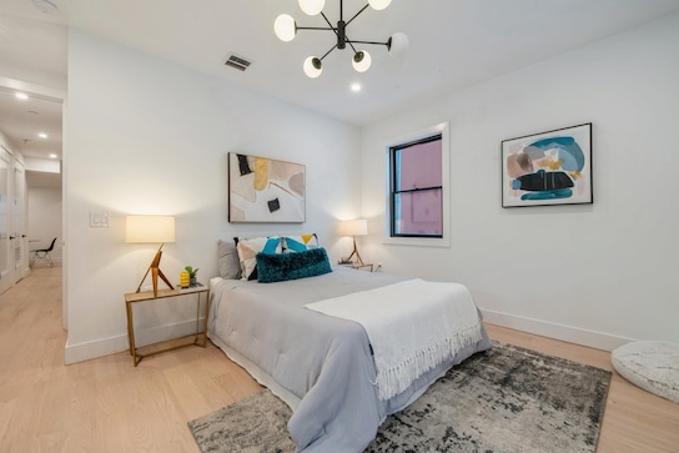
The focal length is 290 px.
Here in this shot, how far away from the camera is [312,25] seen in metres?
2.36

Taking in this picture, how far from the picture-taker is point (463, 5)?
2.18 m

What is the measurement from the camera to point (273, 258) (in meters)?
2.68

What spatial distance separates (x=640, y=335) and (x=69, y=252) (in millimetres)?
4683

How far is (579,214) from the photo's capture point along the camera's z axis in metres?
2.69

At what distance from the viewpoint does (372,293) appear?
7.01 feet

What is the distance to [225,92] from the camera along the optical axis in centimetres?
314

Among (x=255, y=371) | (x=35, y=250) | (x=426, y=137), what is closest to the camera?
(x=255, y=371)

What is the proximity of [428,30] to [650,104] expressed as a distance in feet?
6.07

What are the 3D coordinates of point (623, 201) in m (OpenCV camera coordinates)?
(2.37, -0.20, 2.50)

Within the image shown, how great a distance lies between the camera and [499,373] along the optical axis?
6.93ft

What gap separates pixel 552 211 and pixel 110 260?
404 cm

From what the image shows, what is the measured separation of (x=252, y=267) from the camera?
2.75 meters

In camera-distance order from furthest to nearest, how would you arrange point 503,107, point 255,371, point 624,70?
point 503,107, point 624,70, point 255,371

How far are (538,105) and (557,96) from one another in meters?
0.15

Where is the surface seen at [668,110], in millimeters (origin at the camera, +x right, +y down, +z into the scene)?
(2525, -879, 2347)

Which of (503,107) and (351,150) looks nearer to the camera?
(503,107)

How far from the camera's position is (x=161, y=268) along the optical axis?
8.74 feet

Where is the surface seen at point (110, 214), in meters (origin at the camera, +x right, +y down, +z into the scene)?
(-1.96, -0.10, 2.43)

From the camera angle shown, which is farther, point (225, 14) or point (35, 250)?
point (35, 250)

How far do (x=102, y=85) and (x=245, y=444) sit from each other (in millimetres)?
2926

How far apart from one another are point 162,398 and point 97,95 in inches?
96.2

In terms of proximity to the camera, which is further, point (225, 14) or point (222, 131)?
point (222, 131)
